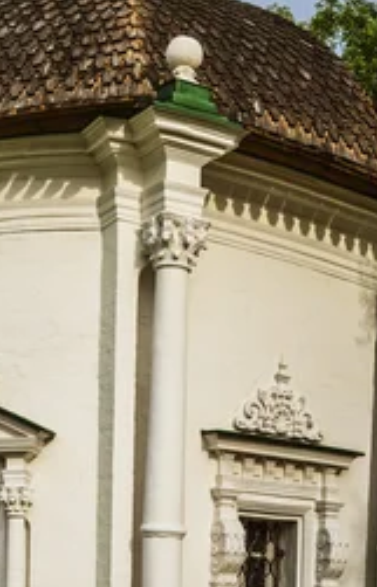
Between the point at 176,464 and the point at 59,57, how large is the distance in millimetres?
3152

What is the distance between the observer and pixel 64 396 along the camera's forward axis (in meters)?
10.2

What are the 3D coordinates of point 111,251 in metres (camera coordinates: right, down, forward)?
(-0.55, -0.30, 10.12)

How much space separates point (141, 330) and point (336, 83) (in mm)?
3284

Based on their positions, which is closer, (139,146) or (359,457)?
(139,146)

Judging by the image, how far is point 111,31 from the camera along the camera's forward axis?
10.5 meters

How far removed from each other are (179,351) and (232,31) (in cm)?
312

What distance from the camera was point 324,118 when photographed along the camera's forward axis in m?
11.5

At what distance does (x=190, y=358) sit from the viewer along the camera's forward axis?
34.2 ft

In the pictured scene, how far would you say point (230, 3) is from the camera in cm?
1241

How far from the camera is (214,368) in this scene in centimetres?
1055

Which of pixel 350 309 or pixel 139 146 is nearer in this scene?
pixel 139 146

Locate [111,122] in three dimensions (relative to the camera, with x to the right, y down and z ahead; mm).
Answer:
(-534, -1185, 9796)

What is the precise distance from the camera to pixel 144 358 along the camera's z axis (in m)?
10.1

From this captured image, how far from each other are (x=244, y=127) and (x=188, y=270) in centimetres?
107

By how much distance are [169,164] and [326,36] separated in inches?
692

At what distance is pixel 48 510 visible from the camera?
10134 mm

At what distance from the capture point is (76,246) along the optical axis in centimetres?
1030

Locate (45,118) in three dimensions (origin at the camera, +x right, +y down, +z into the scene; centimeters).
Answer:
(-101, -124, 995)

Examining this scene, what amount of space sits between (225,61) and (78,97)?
4.81 ft
